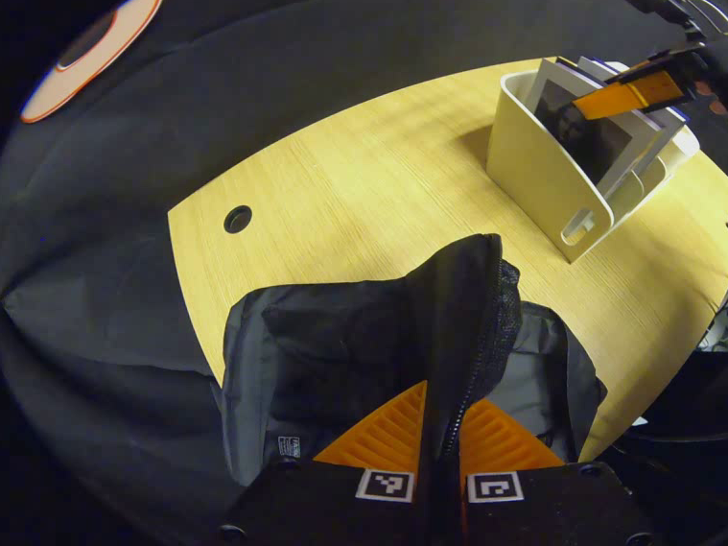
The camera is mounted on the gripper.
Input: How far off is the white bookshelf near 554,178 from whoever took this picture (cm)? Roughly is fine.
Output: 29 cm
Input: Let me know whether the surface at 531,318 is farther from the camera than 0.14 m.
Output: yes
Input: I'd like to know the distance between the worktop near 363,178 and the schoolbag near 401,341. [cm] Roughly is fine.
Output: 31 cm
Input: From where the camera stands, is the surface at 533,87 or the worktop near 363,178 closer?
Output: the surface at 533,87
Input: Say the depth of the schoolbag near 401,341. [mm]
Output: 335 mm
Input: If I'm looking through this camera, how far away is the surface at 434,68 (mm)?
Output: 519 mm
